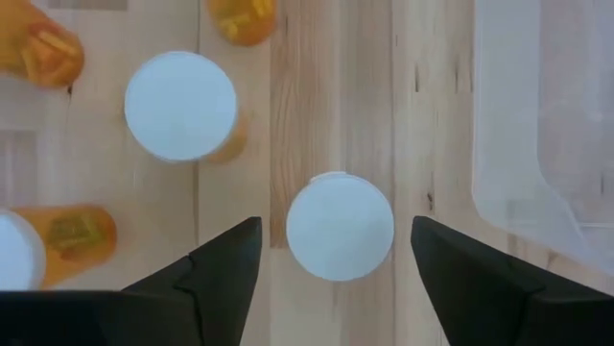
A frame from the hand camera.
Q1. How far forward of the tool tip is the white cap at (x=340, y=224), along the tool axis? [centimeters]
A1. 1.7 cm

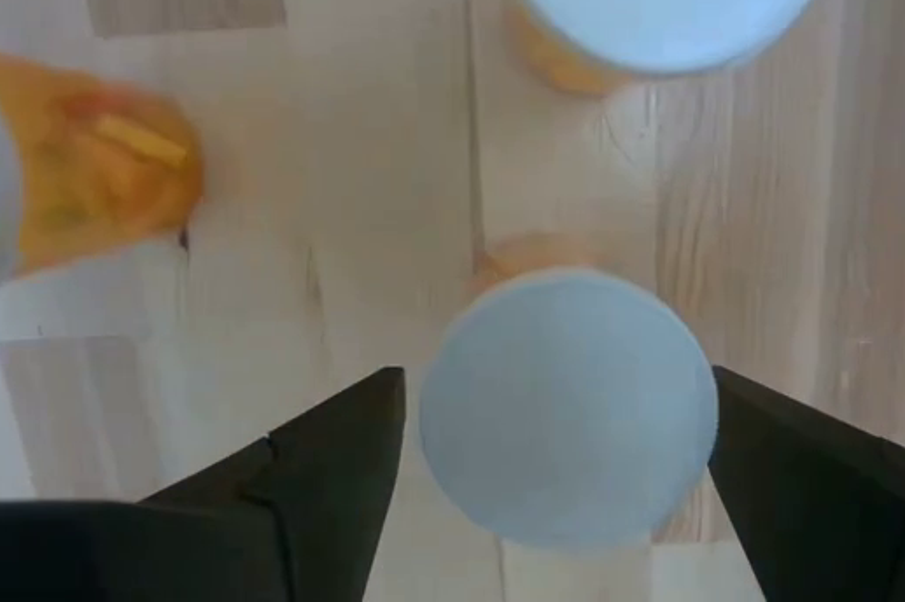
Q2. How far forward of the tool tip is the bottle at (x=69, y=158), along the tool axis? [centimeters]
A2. 0.6 cm

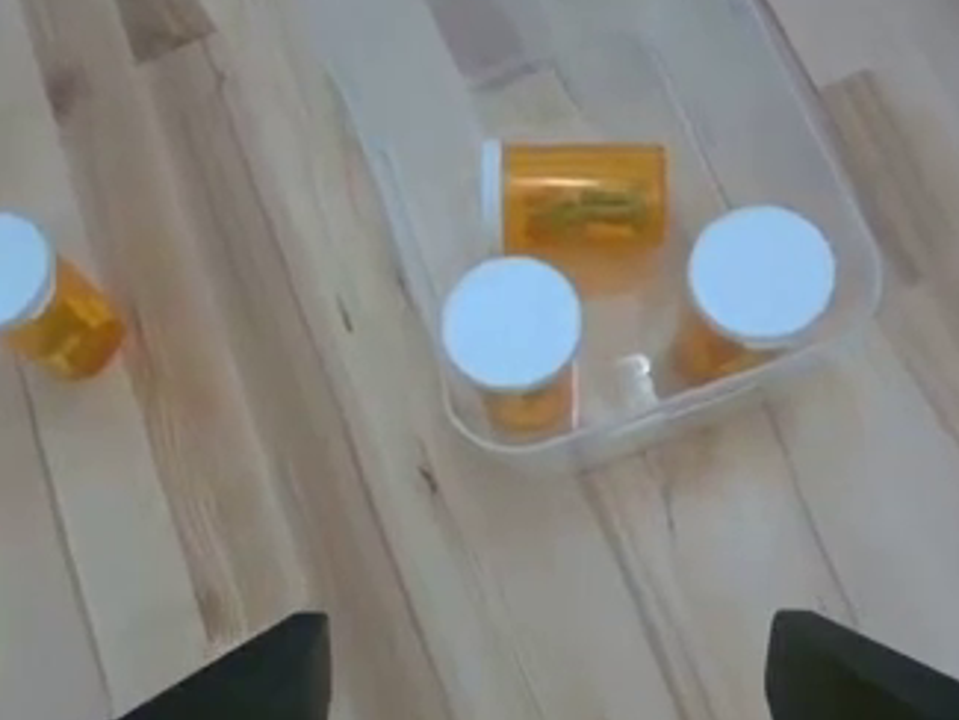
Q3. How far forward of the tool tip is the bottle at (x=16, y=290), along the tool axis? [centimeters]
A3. 24.6 cm

